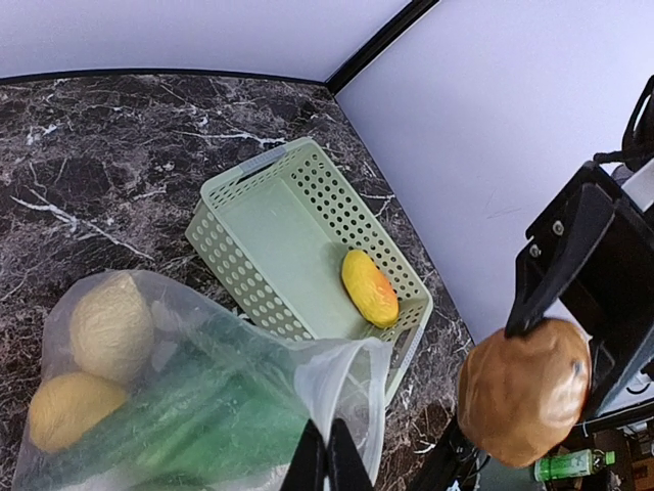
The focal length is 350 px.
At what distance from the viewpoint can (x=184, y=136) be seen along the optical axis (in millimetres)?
431

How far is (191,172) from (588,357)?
1.415ft

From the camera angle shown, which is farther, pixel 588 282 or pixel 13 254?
pixel 13 254

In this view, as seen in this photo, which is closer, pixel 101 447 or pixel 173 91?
pixel 101 447

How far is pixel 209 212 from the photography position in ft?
1.053

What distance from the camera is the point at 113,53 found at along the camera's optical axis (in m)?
0.391

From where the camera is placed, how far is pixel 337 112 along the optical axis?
724 mm

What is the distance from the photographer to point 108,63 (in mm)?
402

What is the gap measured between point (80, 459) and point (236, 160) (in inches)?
16.12

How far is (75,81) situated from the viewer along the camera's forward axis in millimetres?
346

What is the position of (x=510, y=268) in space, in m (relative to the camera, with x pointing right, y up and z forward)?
(0.406, -0.045, 0.664)

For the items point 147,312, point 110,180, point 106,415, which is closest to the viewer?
point 106,415

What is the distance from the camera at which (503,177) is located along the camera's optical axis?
631 mm

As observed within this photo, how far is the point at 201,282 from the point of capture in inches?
14.36

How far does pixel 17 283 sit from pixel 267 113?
45.8 centimetres

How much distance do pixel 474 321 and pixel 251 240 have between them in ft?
1.877

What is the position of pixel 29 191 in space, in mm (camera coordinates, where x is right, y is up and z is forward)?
(-294, 56, 269)
